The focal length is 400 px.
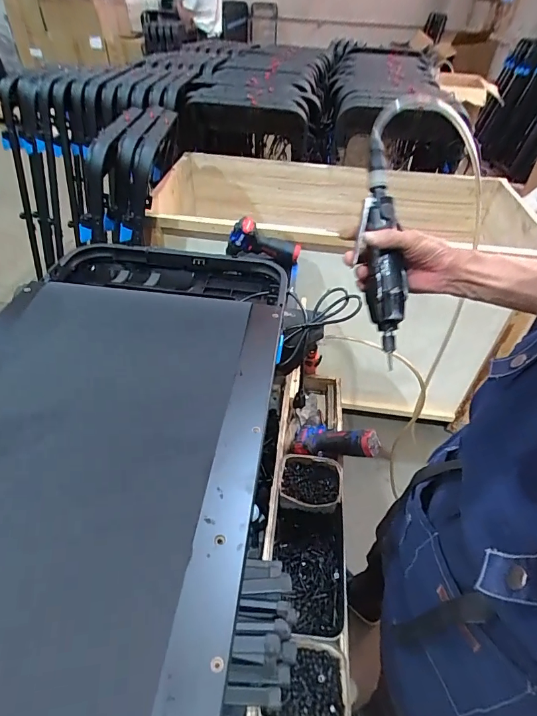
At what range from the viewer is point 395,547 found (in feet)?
1.829

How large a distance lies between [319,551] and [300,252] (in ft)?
2.649

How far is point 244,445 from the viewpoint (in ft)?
1.721

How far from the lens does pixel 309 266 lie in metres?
1.223

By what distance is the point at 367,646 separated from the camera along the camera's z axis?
43.04 inches

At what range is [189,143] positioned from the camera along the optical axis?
5.624 ft

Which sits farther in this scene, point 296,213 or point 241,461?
point 296,213

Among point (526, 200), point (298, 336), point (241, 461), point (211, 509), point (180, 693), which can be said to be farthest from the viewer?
point (526, 200)

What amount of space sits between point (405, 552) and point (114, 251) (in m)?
0.808

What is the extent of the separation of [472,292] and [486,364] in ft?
3.353

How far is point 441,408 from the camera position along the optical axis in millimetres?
1600

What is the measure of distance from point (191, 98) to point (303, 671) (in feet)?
6.183

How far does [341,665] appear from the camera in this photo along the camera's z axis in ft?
1.902

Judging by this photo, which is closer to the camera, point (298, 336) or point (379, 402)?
point (298, 336)

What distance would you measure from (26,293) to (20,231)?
1.858 meters

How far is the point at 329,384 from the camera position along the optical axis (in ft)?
3.525

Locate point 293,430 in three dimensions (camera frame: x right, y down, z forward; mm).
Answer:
(61, 177, 982)

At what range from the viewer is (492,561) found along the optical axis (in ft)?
0.883

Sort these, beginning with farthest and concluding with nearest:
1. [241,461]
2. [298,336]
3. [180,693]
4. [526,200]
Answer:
[526,200]
[298,336]
[241,461]
[180,693]

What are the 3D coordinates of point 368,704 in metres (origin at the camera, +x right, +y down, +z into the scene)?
(0.249, 0.863, 1.003)

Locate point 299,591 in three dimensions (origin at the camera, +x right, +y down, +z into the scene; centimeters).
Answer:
(5.5, 40.8, 70.3)

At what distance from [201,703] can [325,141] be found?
1816mm

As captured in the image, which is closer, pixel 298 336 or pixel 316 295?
pixel 298 336
